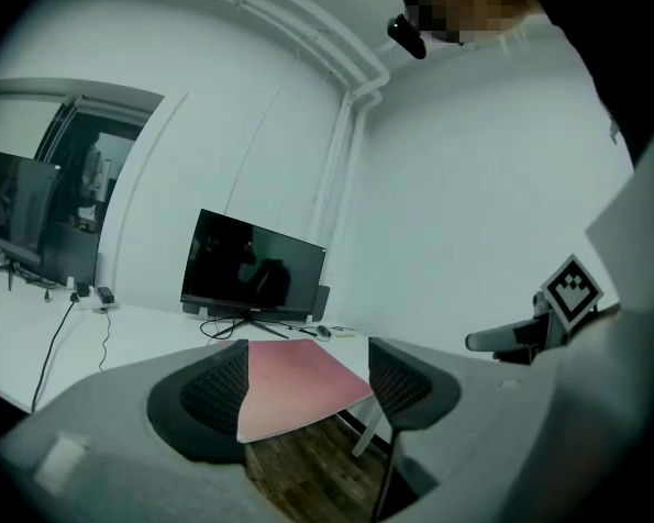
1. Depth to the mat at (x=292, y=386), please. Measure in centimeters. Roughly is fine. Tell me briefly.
The mat at (x=292, y=386) sits 42cm from the camera.
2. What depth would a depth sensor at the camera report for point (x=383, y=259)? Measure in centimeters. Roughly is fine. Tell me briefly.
From the lens, point (x=383, y=259) is about 114cm away.
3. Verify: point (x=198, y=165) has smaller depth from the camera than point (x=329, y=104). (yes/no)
Yes.
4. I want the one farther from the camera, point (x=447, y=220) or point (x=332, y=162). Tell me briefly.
Depth comparison of point (x=447, y=220) and point (x=332, y=162): the farther is point (x=332, y=162).
